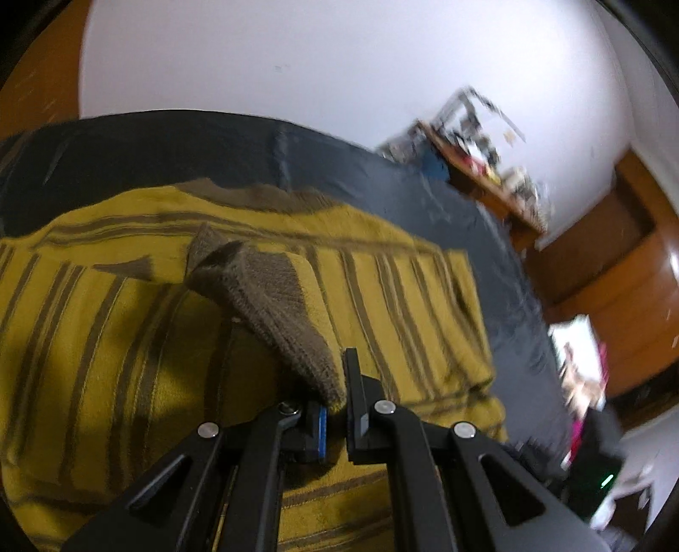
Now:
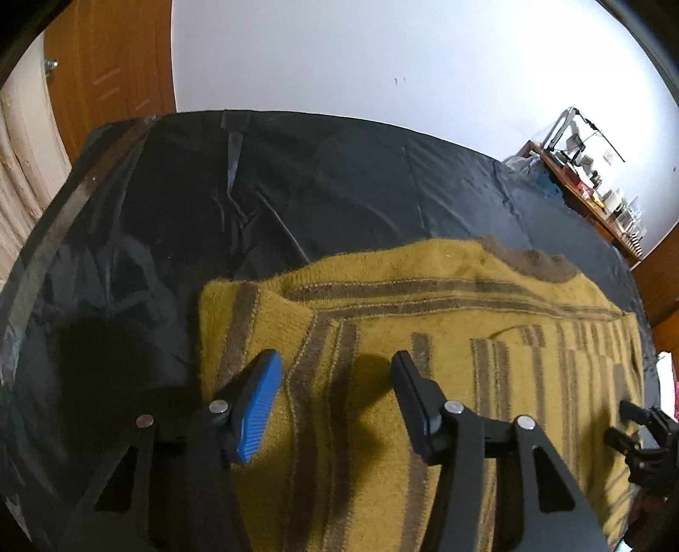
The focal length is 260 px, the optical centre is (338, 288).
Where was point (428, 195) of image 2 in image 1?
[160, 159]
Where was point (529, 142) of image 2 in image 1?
[417, 122]
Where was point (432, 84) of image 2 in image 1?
[312, 70]
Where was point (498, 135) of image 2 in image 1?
[384, 116]
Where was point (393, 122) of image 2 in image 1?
[272, 109]
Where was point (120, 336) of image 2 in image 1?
out of view
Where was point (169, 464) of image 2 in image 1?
on the gripper
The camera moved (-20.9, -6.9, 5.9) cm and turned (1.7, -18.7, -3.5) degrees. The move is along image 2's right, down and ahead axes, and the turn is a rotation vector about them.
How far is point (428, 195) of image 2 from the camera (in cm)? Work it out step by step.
In image 1: (160, 159)
Lens distortion: too large to triangulate
Depth: about 23.3 cm
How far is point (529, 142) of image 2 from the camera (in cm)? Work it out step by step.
In image 1: (417, 122)
Lens distortion: too large to triangulate
Depth: about 108.7 cm
